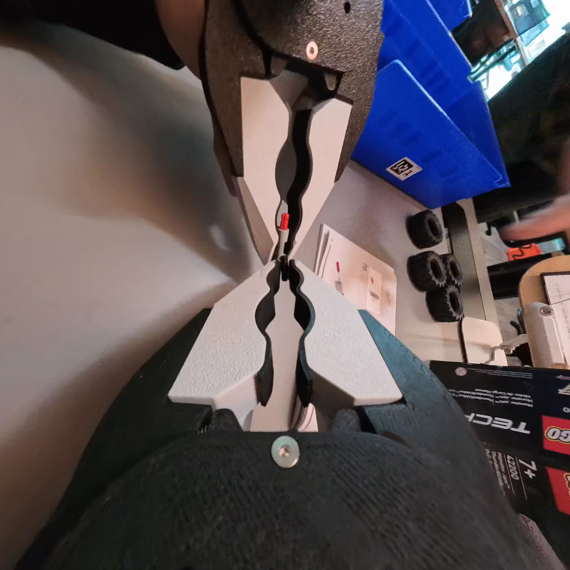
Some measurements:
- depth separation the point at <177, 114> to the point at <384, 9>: 12 cm
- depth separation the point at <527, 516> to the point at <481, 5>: 203 cm
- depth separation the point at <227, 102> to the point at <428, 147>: 18 cm
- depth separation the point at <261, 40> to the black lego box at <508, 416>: 12 cm
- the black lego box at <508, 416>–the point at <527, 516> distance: 7 cm
